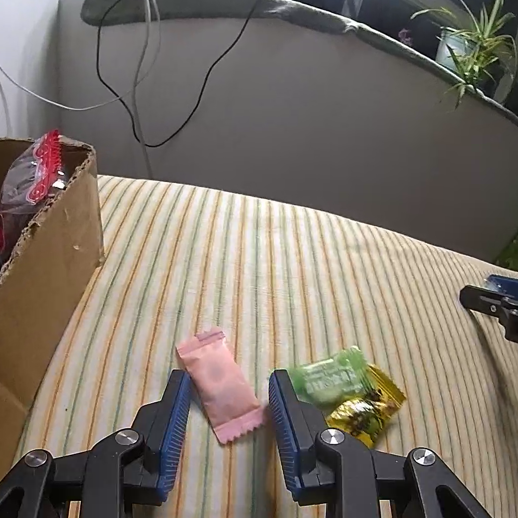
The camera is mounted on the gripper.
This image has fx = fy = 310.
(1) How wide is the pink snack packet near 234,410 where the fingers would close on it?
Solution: 21 mm
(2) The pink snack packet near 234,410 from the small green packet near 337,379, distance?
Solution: 49 mm
